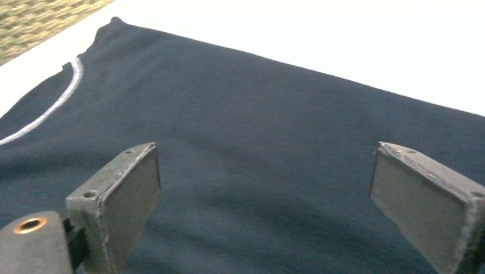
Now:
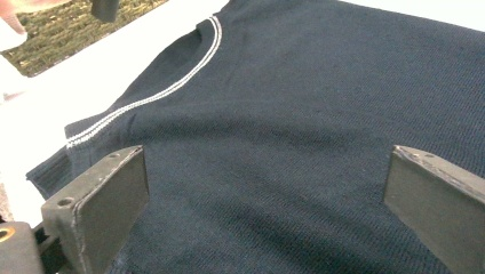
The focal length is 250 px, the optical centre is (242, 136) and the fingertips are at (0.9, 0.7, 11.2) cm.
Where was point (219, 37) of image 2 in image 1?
[78, 77]
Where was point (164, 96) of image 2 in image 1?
[16, 138]
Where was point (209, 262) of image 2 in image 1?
out of view
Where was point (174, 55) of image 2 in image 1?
[37, 97]
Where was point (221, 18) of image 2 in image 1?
[84, 59]
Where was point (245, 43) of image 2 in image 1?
[100, 81]
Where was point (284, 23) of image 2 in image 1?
[137, 59]
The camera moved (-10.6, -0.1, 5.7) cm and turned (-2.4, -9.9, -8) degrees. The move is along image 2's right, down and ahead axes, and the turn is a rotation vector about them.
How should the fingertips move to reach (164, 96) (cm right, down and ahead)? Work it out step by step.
Match in image 1: (16, 138)
Lens distortion: small
Corrected for the turn = (16, 138) rotated by (2.4, 9.9, 8) degrees = (86, 103)
Shift in x = 86 - 164 = -78 px
Pixels from centre = 86 - 242 = -156 px
Depth = (focal length * move right - pixels from centre * move ahead) / shift = (250 * (-10.6) - (-156) * 5.7) / (-78) = (-2650 - (-889.2)) / (-78) = -1760.8 / (-78) = 22.6 cm
Right of the camera = (x - centre x) * depth / focal length = (164 - 242) * 22.6 / 250 = -7.1 cm
Down from the camera = (y - centre y) * depth / focal length = (96 - 136) * 22.6 / 250 = -3.6 cm
Offset = (right, down, depth) - fingertips = (-7.1, -3.6, 22.6) - (0.9, 0.7, 11.2) = (-8.0, -4.3, 11.4) cm
Between the fingers? no
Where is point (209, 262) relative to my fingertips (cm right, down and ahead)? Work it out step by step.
Match in image 1: out of view, so can't triangulate
Depth: about 13.7 cm
Right of the camera = (x - centre x) * depth / focal length = (209 - 242) * 13.7 / 250 = -1.8 cm
Down from the camera = (y - centre y) * depth / focal length = (262 - 136) * 13.7 / 250 = 6.9 cm
Offset = (right, down, depth) - fingertips = (-1.8, 6.9, 13.7) - (0.9, 0.7, 11.2) = (-2.7, 6.2, 2.5) cm
Between the fingers? no
